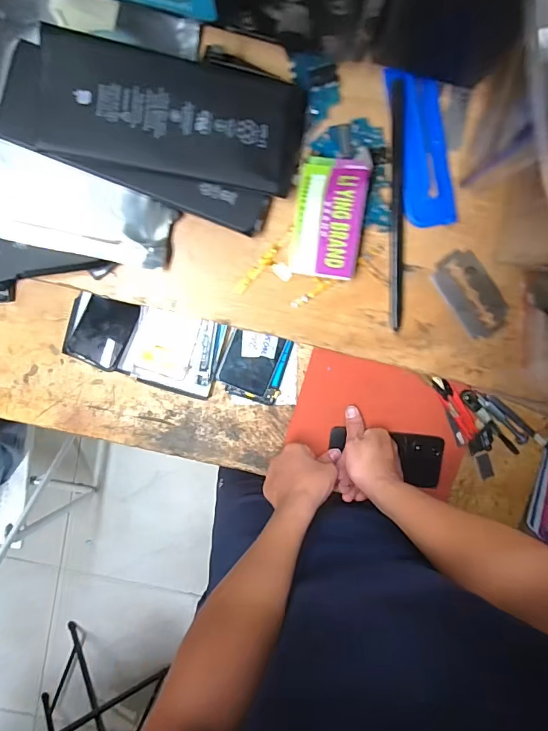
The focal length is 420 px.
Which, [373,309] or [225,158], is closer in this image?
[225,158]

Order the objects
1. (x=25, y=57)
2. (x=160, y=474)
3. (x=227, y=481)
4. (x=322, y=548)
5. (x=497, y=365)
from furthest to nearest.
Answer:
(x=160, y=474), (x=227, y=481), (x=322, y=548), (x=497, y=365), (x=25, y=57)

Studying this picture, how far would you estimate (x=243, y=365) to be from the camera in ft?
1.90

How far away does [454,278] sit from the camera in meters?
0.20

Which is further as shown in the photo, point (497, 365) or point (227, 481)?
point (227, 481)

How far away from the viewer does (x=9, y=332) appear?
58.8 centimetres

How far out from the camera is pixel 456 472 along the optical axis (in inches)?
24.16

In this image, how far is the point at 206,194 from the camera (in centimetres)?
17.8

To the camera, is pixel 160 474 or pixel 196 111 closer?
pixel 196 111

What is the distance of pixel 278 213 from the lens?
18.9cm

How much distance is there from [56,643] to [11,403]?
1.22m

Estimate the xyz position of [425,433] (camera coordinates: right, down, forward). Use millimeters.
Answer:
(215, 97, 599)

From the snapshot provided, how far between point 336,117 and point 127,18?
9.3 centimetres

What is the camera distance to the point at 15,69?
0.16m

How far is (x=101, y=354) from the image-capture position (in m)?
0.58

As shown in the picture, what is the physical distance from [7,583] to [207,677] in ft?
4.89

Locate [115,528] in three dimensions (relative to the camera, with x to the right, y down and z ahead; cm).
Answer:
(-51.7, 53.4, 137.9)

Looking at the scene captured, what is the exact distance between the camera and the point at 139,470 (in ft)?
4.49

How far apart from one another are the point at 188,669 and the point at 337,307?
0.30 metres

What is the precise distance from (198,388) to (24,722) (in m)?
1.77

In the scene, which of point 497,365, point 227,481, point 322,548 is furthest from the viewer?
point 227,481

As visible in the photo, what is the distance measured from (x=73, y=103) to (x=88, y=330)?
0.45 metres

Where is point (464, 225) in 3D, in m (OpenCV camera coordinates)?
(0.086, -0.063, 0.191)
